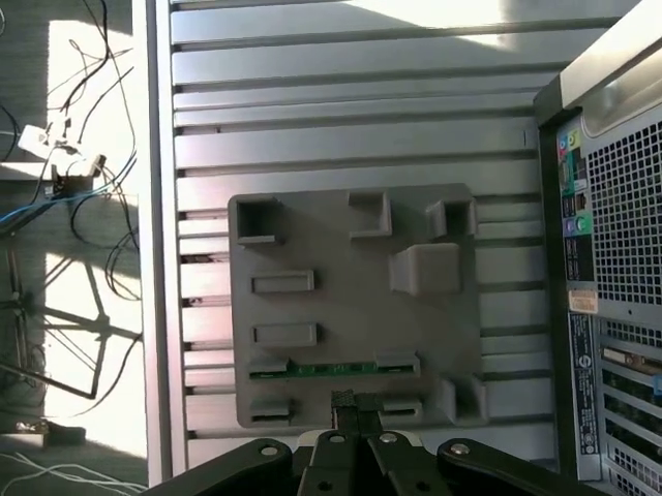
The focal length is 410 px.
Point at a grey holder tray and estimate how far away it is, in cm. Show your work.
Pixel: (355, 293)
Opposite edges: (233, 316), (477, 303)
Size in pixels = sqrt((477 - 233)**2 + (316 - 303)**2) = 244 px
Physical size ~ 21.6 cm
Distance = focal length * physical size / size in pixels = 410 * 21.6 / 244 = 36.3 cm
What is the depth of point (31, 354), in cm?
120.1
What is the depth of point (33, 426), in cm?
117.4
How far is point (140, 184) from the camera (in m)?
0.378
